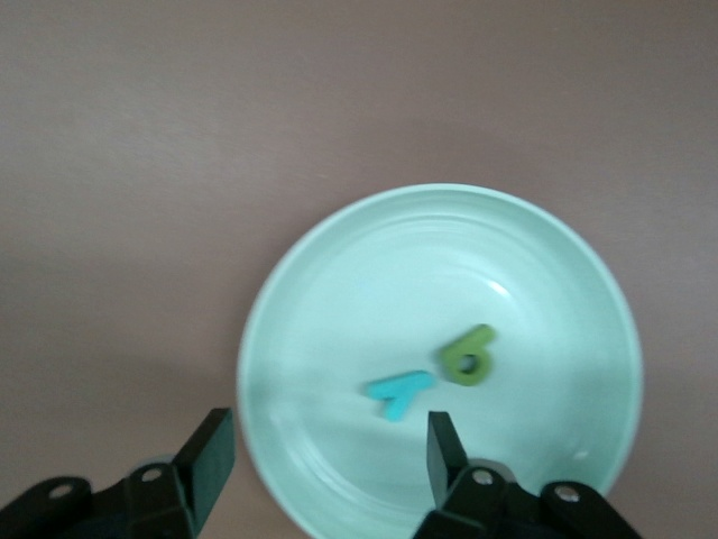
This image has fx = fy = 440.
- I want to know how far the green plate at pixel [337, 258] is from the camera. No need to be exact.
- The distance between the lens and the green plate at pixel [337, 258] is 0.22 meters.
- What is the depth value of the surface at [622, 18]? No need to be exact.
- In camera coordinates, the surface at [622, 18] has a depth of 0.23 meters.
